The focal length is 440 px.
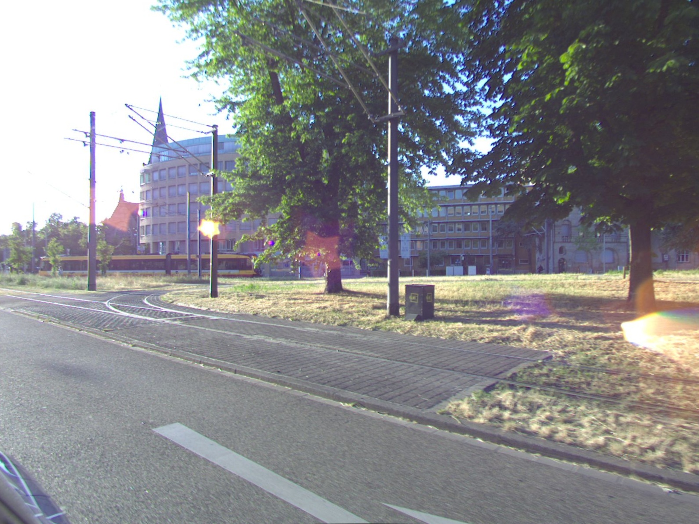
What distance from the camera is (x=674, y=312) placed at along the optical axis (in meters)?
9.85

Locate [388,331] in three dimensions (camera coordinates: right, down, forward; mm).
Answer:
(900, 1535, 9910)

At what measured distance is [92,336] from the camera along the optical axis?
10.4m

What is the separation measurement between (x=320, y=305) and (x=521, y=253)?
72.0 metres

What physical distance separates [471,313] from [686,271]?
83.3 meters

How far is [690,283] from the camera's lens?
15936 mm

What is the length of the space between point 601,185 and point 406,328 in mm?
5737

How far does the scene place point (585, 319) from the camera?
9587 mm

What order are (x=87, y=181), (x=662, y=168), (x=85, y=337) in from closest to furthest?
(x=85, y=337)
(x=662, y=168)
(x=87, y=181)

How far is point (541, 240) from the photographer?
233 ft

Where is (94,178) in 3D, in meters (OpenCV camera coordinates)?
(-16.38, -5.22, 28.68)

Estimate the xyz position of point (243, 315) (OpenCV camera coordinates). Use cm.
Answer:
(-323, 160, 1354)

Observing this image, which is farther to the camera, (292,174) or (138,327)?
(292,174)

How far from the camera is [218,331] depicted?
10364 millimetres

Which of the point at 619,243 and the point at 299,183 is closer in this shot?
the point at 299,183

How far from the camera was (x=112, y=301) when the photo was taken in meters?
20.5

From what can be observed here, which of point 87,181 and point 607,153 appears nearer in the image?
point 607,153

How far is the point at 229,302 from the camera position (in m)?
16.1

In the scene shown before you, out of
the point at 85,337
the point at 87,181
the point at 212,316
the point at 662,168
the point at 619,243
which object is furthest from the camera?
the point at 619,243

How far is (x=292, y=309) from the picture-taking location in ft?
44.7

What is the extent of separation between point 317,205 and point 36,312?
1048 centimetres

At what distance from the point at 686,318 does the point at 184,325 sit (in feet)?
38.7

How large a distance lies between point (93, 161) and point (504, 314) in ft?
92.1
